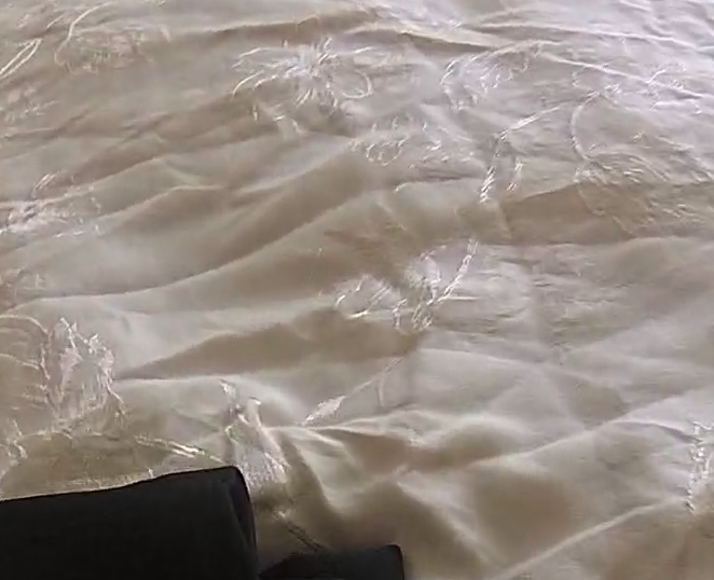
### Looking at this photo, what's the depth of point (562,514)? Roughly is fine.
Estimated at 217 mm.

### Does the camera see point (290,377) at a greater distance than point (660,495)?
yep

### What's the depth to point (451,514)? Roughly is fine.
Depth: 222 mm.

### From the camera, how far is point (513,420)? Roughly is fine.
I'd say 242 mm.

